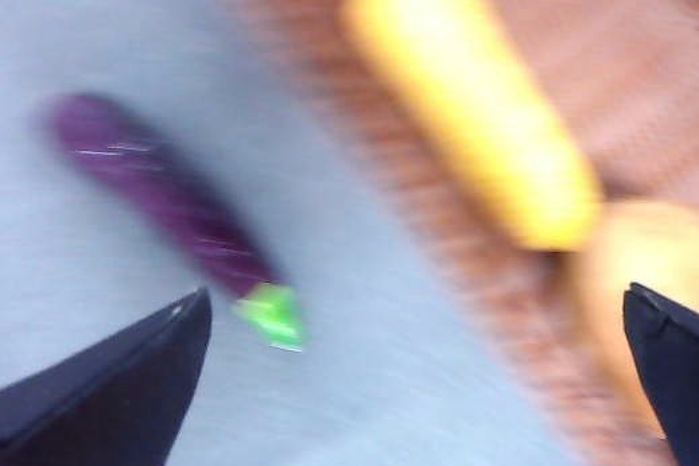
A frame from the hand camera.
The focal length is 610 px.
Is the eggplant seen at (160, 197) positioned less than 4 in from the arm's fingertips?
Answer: no
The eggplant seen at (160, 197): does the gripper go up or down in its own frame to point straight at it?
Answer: down
